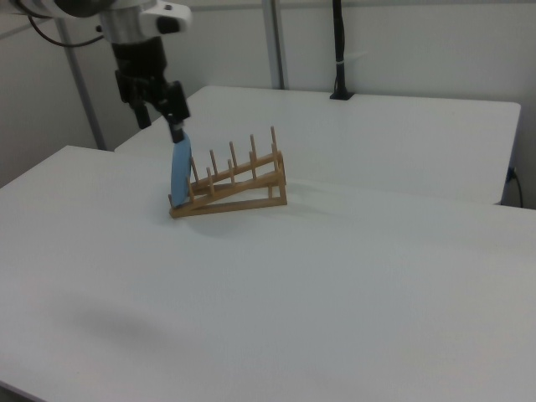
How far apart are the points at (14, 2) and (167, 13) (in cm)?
19.7
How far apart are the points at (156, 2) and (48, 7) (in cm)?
15.9
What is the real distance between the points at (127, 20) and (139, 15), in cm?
1.8
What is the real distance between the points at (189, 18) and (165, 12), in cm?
4.0
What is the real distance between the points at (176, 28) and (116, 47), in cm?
9.9
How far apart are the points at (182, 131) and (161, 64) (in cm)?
10.9
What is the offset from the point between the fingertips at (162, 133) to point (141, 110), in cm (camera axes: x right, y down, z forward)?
-3.6, -4.0, 0.8
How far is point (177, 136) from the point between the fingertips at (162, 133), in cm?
5.8
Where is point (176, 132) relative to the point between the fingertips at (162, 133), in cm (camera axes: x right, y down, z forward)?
3.3, 0.5, -4.7
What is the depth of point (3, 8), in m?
0.67
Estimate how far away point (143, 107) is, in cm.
87.2
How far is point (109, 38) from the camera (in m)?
0.74
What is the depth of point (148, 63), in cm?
75.8
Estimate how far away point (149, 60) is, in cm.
75.7
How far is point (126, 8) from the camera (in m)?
0.70
